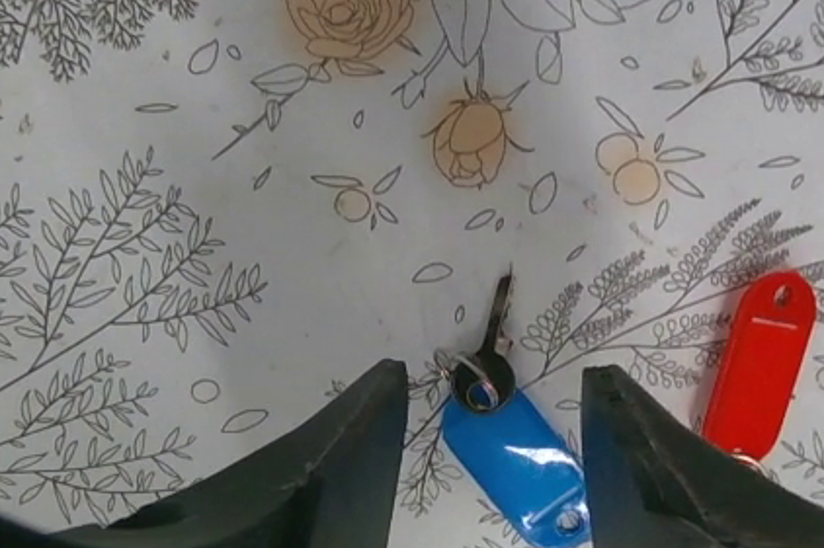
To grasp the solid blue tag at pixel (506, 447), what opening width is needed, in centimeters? 2.2 centimeters
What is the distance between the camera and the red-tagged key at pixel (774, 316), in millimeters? 174 millimeters
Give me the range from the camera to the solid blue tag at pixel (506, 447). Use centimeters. 17.7 centimeters
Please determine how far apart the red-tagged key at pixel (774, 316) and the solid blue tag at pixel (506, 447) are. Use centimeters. 6.9 centimeters
